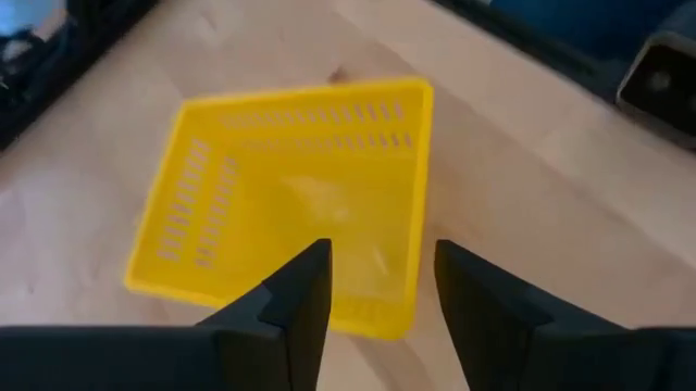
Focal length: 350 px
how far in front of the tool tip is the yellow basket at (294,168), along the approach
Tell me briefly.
Approximately 13.3 cm.
